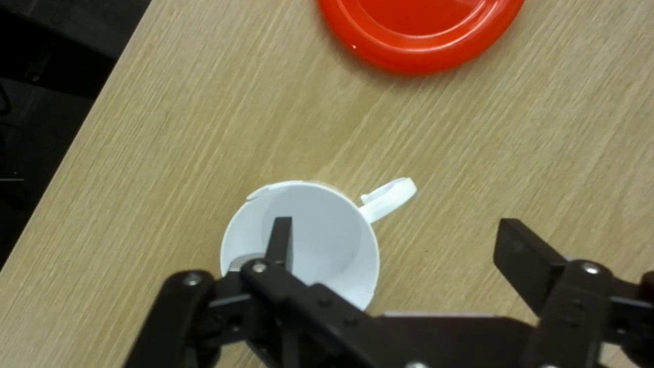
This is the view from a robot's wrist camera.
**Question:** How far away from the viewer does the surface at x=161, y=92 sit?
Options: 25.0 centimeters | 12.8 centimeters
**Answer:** 25.0 centimeters

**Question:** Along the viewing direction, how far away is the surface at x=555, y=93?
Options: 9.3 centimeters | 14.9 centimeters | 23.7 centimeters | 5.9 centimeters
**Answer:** 23.7 centimeters

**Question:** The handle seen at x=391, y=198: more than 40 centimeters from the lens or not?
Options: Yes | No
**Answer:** No

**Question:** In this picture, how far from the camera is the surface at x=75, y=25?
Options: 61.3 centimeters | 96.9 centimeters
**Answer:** 96.9 centimeters

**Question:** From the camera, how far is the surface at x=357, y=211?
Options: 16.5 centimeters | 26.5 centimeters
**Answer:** 16.5 centimeters

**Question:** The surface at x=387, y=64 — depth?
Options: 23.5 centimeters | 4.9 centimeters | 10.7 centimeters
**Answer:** 23.5 centimeters

